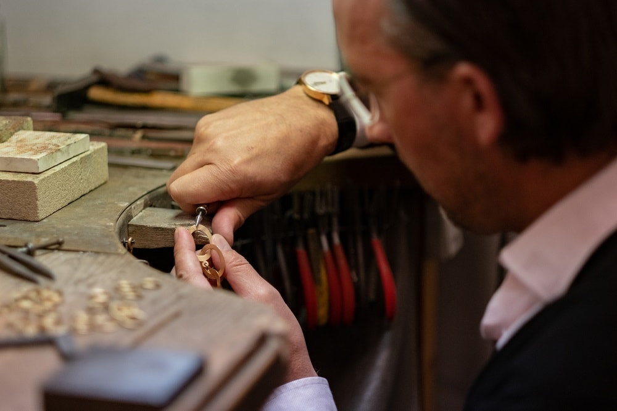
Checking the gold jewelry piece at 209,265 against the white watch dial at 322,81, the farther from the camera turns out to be the white watch dial.
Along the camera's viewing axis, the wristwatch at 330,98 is 72.0 centimetres out.
